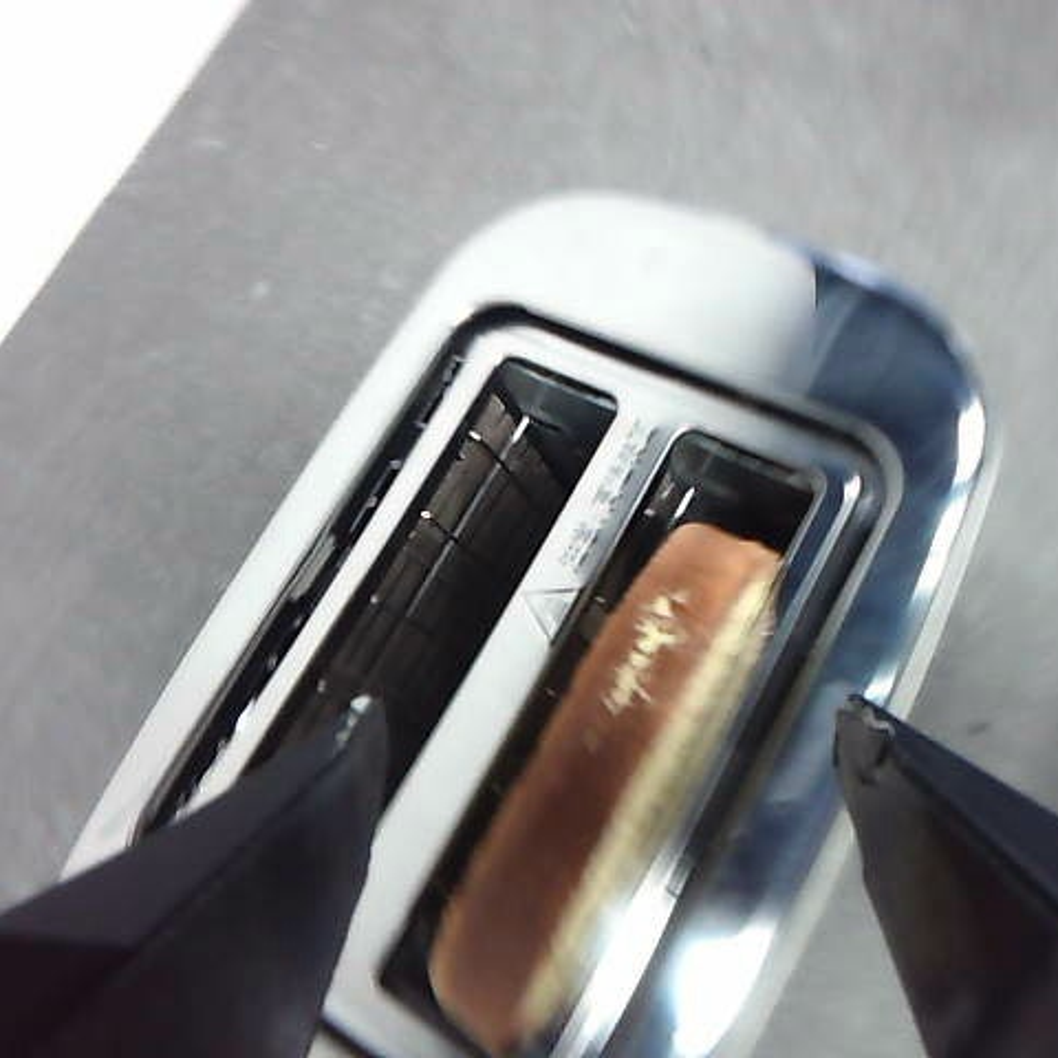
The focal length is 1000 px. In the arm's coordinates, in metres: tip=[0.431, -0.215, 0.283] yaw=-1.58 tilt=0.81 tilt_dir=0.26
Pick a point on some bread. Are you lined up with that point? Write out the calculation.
Bread: at (620, 772)
Going straight down, the gripper lands at: (722, 813)
Offset right in the picture ≈ -0.012 m
Offset up in the picture ≈ 0.002 m
Picture right, in the arm's axes = (cos(yaw), sin(yaw)) = (cos(-1.58), sin(-1.58)) = (-0.009, -1.000)
Picture up, in the arm's axes = (-sin(yaw), cos(yaw)) = (1.000, -0.009)
Move = offset right · picture right + offset up · picture up = -0.012 · (-0.009, -1.000) + 0.002 · (1.000, -0.009) = (0.002, 0.012) m
New position = tip + move = (0.431, -0.215) + (0.002, 0.012) = (0.433, -0.203) m
Length of the move = √(0.002² + 0.012²) = 0.012 m
Lined up (within 0.02 m)? 0.012 < 0.02, so yes
